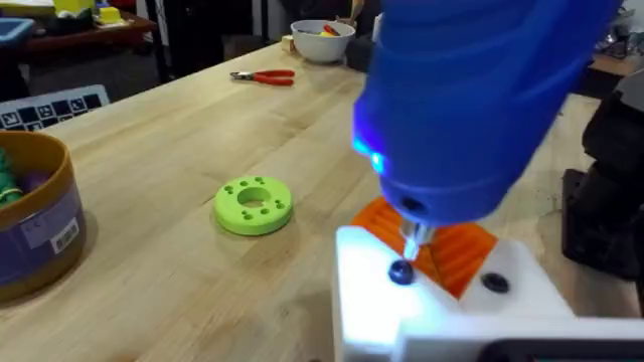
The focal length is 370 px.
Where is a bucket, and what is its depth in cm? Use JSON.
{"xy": [29, 217], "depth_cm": 28.3}
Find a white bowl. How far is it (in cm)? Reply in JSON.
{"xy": [322, 40], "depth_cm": 81.2}
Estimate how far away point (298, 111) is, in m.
0.66
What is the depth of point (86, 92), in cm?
140.4
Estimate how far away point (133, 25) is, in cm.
142.4
